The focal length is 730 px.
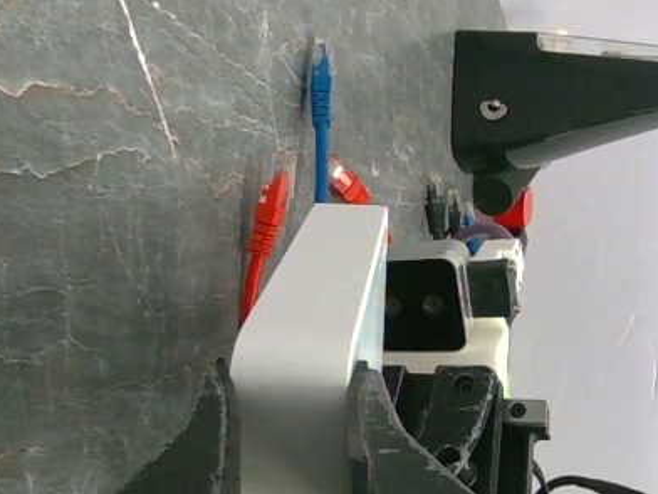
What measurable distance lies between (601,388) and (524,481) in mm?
654

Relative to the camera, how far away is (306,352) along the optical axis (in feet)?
0.43

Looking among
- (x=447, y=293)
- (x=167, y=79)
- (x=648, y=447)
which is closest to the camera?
(x=167, y=79)

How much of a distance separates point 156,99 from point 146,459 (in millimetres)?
120

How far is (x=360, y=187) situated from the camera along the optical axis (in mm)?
382

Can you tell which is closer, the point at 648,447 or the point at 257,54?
the point at 257,54

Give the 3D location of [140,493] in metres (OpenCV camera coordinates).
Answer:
(-0.023, 0.029, 0.084)

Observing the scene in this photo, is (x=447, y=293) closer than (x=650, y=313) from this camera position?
Yes

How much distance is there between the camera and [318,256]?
17.0 centimetres

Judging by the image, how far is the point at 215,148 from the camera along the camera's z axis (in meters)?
0.28

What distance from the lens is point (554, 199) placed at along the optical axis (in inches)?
37.47

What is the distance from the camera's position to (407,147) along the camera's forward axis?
49.5cm

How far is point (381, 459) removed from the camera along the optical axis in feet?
0.31

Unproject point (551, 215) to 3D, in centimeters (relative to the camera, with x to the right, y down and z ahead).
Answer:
(28.5, -3.9, 94.5)

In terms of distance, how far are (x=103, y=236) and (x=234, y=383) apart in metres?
0.10

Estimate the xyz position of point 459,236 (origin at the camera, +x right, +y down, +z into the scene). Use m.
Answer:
(0.103, -0.008, 0.584)

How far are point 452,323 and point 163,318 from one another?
114 millimetres

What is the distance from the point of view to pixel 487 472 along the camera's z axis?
0.25 meters

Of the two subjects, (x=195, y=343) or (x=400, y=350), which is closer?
(x=195, y=343)

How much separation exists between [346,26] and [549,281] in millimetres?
610

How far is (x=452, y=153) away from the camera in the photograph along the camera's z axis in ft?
2.01

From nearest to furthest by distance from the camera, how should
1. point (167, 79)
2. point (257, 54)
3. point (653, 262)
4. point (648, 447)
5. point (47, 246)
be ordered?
point (47, 246), point (167, 79), point (257, 54), point (648, 447), point (653, 262)

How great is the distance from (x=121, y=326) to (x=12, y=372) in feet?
0.15
